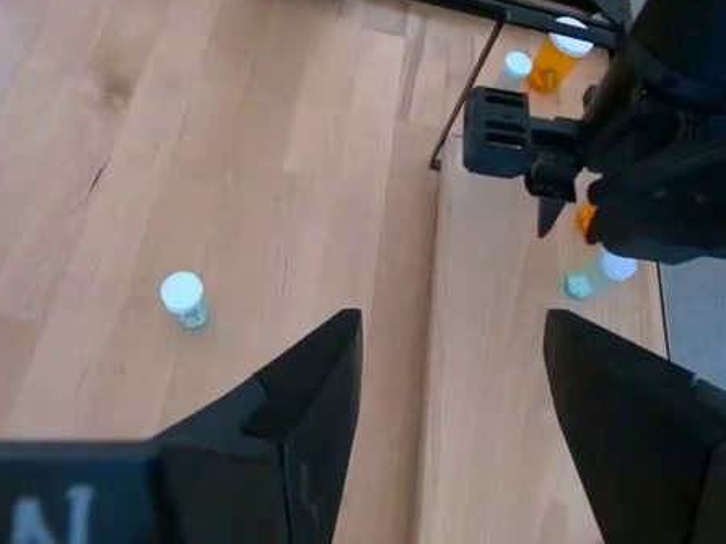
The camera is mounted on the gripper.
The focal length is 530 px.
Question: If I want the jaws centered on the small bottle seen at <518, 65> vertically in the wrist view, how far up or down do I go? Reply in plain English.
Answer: Moving 39 mm up aligns it.

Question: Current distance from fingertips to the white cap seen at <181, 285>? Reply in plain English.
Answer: Roughly 287 mm.

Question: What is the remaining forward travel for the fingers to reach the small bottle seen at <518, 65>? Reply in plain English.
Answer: About 430 mm, forward only.

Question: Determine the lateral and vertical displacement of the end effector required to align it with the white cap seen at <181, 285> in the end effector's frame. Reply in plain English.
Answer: The gripper should go 157 mm to the left and 93 mm down.

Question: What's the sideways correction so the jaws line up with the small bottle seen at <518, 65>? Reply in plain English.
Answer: Around 102 mm to the right.

